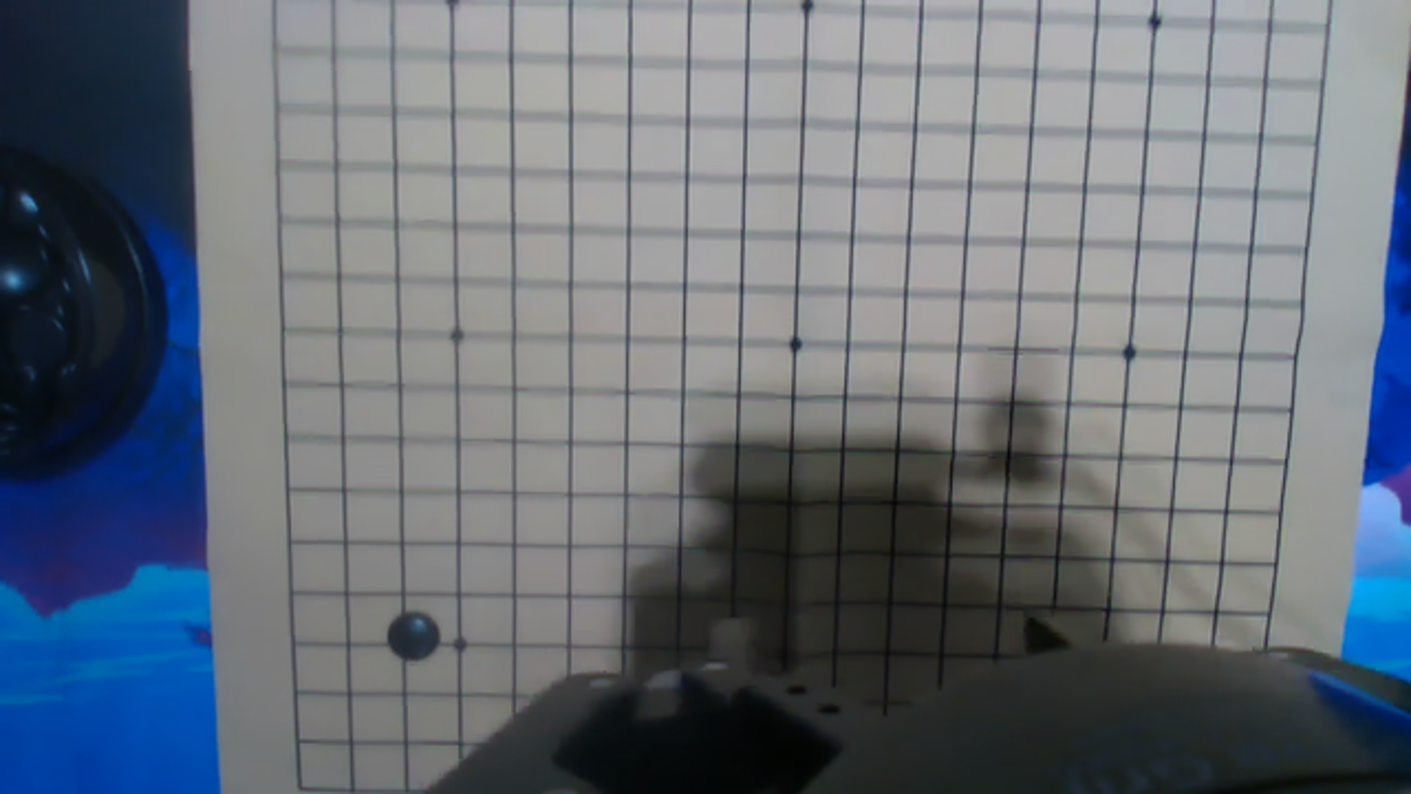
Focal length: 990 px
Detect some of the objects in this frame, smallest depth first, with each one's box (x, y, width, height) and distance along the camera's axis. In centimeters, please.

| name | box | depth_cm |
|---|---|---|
| black round bowl | [0, 148, 168, 331] | 37.1 |
| black go stone | [388, 611, 53, 51] | 43.3 |

